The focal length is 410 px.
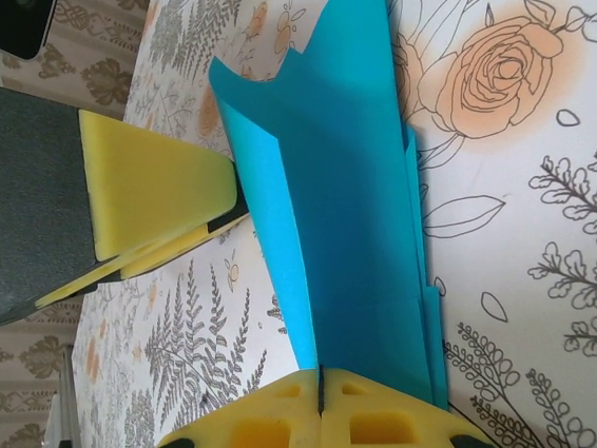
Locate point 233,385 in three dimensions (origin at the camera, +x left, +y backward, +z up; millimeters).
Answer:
(25, -160, -63)

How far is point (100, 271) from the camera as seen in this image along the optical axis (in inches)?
4.20

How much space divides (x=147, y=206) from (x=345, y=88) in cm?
6.4

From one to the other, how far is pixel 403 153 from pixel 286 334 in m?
0.071

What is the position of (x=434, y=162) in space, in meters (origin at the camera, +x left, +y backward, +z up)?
(-0.032, -0.096, 0.014)

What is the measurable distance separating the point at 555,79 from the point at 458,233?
34 millimetres

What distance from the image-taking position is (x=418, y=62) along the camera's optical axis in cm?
10.7

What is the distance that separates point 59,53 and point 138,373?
0.502m

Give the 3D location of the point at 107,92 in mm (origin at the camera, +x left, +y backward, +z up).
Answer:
(280, -615, 193)

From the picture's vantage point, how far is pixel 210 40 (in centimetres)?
27.3

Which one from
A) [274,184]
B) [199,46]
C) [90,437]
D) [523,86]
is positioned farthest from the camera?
[90,437]

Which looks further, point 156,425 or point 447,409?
point 156,425

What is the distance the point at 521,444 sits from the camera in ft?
0.223

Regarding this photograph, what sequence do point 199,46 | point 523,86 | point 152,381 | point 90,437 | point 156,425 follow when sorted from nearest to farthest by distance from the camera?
point 523,86, point 156,425, point 152,381, point 199,46, point 90,437

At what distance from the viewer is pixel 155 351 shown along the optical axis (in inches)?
9.92

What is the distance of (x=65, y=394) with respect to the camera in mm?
543

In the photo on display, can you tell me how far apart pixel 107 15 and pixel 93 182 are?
0.619 metres

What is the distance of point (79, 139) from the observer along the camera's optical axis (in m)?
0.097

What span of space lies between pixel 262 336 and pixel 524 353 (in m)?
0.096

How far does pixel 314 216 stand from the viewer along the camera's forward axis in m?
0.106

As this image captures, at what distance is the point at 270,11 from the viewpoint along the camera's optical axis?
19.7 cm

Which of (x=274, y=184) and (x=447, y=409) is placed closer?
(x=447, y=409)

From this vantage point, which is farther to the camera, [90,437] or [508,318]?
[90,437]
